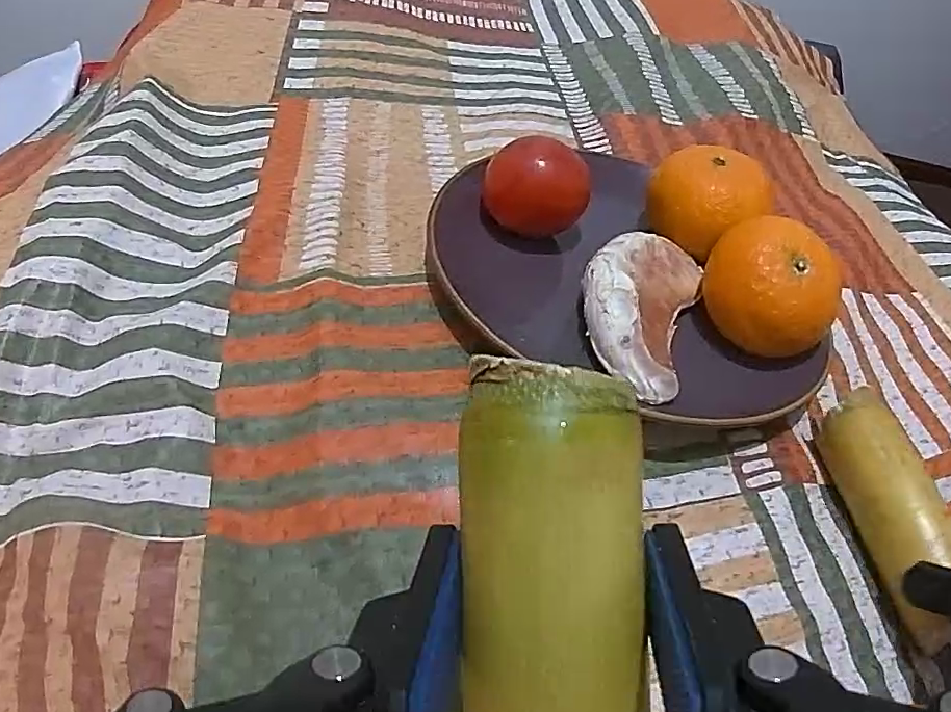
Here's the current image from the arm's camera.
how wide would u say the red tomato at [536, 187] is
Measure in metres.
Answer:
0.049 m
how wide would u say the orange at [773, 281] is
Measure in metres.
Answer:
0.062 m
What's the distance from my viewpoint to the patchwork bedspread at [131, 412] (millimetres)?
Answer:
196 mm
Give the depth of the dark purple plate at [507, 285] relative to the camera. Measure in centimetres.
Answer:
26.8 cm
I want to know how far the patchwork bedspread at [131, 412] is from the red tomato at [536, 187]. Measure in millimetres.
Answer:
191 mm
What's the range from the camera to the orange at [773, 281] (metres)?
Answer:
0.254 m
